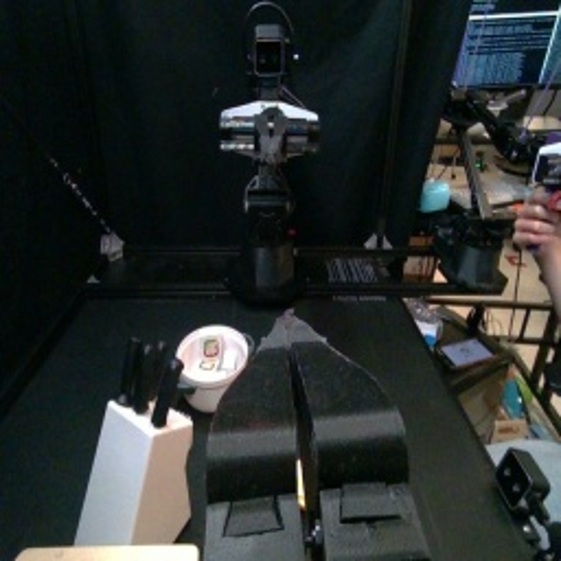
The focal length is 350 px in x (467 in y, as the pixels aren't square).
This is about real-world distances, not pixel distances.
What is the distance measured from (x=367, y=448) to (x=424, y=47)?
88.9 centimetres

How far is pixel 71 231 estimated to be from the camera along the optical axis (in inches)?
29.24

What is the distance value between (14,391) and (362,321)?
60.4 centimetres

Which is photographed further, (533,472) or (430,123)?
(430,123)

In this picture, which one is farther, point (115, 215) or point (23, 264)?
point (115, 215)

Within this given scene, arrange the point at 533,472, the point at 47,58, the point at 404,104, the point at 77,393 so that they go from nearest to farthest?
the point at 533,472 → the point at 77,393 → the point at 47,58 → the point at 404,104

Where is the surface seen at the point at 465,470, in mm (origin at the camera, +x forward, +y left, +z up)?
(458, -247, -189)

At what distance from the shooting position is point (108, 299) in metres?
0.726

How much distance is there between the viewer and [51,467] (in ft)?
1.470

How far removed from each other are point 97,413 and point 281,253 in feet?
1.274

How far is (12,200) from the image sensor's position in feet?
1.880

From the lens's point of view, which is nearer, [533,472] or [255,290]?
[533,472]

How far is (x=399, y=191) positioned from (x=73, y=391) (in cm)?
77.9

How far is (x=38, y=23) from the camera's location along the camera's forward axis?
64.5 cm

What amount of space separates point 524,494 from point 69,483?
21.96 inches

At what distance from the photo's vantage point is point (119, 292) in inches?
28.83

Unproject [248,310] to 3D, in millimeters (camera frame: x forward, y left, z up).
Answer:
(707, 68, -41)

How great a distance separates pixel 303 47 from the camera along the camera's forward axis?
0.789m

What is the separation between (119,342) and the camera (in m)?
0.626

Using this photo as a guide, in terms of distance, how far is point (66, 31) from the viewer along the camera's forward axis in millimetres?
733

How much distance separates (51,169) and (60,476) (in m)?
0.461

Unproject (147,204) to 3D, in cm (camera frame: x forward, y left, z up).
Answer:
(90.6, 35.4, 15.6)

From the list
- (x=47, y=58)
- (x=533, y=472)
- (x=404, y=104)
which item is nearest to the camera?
(x=533, y=472)
